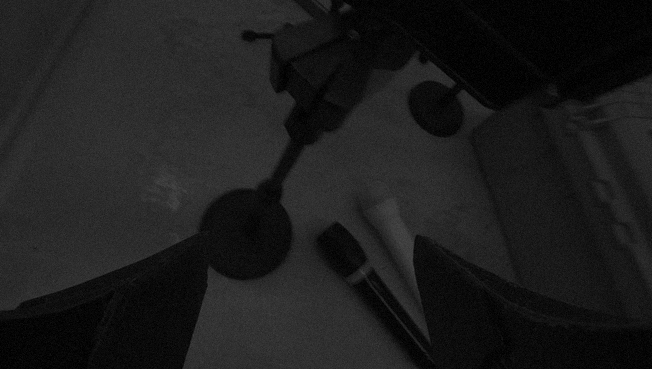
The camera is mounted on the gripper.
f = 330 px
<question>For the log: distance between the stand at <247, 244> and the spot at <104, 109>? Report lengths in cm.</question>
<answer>24.1 centimeters</answer>
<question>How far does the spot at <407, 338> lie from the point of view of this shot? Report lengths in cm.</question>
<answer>38.8 centimeters</answer>
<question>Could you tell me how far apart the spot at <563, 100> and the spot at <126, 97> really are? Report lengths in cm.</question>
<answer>45.6 centimeters</answer>
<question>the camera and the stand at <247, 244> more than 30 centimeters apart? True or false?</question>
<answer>true</answer>
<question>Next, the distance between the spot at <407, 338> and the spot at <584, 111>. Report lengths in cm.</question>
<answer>33.9 centimeters</answer>
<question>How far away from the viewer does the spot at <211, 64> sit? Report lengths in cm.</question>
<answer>46.9 centimeters</answer>
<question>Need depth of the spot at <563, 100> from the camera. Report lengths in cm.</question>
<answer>12.5 centimeters</answer>
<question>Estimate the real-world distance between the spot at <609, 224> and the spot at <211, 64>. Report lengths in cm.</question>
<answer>53.5 centimeters</answer>
